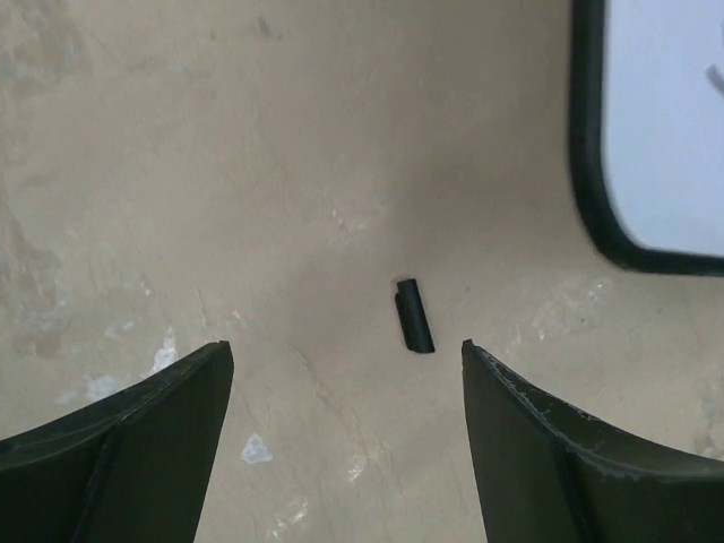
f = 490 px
[request] how far is point (422,494) from point (204,187) in real life
Tell me briefly.
[reply] Somewhere around 211 millimetres.
[request] Find the depth of point (95,372). Tell me briefly.
[reply] Somewhere near 264 millimetres.
[request] Say how far point (630,312) is from point (54,119). Tell me briefly.
[reply] ~340 millimetres
[request] Range to point (0,43)? Tell me briefly.
[reply] Roughly 262 millimetres from the viewpoint.
[request] What's the depth to point (422,494)? Tell me briefly.
[reply] Maybe 274 millimetres.
[request] Report the depth value at point (54,119). Tell me briefly.
[reply] 263 millimetres.
[request] Is point (500,303) more distant from the camera than 500 millimetres? True or false?
[reply] False.
